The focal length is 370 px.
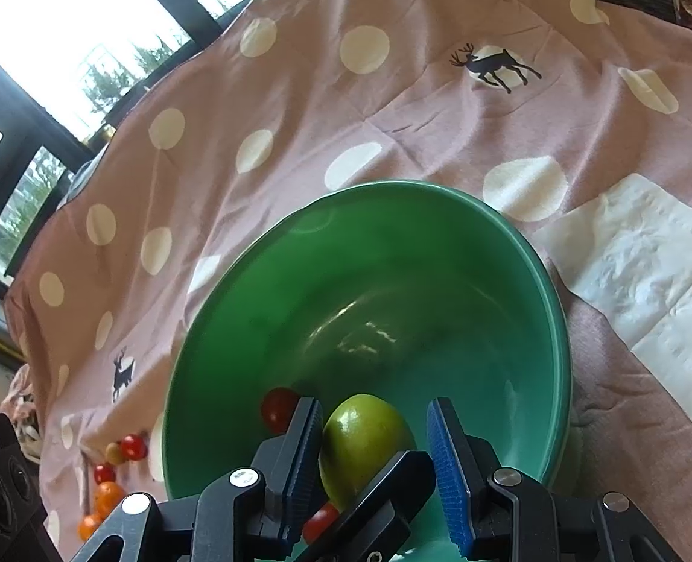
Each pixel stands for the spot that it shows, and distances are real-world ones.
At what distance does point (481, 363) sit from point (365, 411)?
0.088 metres

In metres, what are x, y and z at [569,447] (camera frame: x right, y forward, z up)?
(0.097, 0.129, -0.072)

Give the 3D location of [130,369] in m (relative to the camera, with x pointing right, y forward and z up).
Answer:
(-0.277, 0.408, -0.105)

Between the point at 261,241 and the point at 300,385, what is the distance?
0.309 ft

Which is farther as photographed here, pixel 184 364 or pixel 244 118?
pixel 244 118

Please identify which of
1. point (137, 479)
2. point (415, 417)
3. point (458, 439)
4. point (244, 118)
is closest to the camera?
point (458, 439)

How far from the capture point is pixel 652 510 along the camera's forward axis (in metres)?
0.092

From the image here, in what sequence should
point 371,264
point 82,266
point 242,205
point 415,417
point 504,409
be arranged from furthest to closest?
1. point 82,266
2. point 242,205
3. point 371,264
4. point 415,417
5. point 504,409

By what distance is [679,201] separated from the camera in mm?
164

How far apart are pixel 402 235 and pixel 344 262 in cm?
4.3

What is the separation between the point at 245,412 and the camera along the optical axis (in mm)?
219

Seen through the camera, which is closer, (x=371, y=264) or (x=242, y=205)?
(x=371, y=264)

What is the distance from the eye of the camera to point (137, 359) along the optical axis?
40.7cm

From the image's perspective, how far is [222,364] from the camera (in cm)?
21.8

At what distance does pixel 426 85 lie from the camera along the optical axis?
0.369 m

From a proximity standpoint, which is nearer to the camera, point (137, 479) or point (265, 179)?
point (137, 479)

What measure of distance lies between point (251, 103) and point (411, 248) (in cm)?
39.1

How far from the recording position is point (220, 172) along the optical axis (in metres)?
0.474

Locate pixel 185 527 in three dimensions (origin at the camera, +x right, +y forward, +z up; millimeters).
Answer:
(-36, 61, -51)

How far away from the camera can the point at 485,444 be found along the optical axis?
0.282 ft

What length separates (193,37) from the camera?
89.7 cm

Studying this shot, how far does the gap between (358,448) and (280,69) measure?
498 millimetres

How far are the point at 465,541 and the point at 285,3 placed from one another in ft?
1.980
